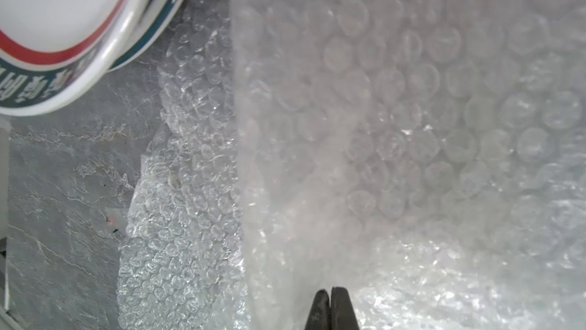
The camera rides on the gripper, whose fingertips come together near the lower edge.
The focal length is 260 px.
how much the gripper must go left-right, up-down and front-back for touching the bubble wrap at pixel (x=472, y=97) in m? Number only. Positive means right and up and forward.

[0.052, 0.065, 0.034]

